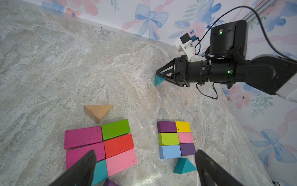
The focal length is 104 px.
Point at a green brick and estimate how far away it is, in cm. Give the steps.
Location: (115, 129)
Edges: (102, 133), (129, 126)
Span in pixels = sqrt((129 - 102)^2 + (133 - 126)^2) = 28 px
Real span: about 5.9 cm
Distance from the camera = focal length * real span / span in pixels = 104 * 5.9 / 28 = 21.9 cm
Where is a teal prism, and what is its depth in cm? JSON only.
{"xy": [158, 81], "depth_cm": 35.8}
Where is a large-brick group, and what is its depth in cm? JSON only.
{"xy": [83, 136], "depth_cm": 19.4}
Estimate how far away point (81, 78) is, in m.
0.251
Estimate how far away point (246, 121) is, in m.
0.571
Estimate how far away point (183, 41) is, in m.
0.297
